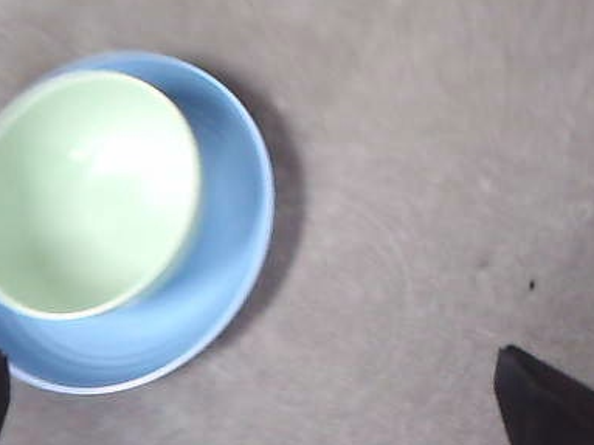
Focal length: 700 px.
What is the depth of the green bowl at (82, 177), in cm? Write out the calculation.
Actual size ≈ 13.3 cm
Edge pixels: (68, 317), (91, 72)
Size in pixels = sqrt((91 - 68)^2 + (317 - 72)^2) = 246 px
Depth = focal length * actual size / size in pixels = 700 * 13.3 / 246 = 37.8 cm
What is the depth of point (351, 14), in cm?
42.1
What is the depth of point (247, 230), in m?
0.39
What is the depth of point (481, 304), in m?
0.35
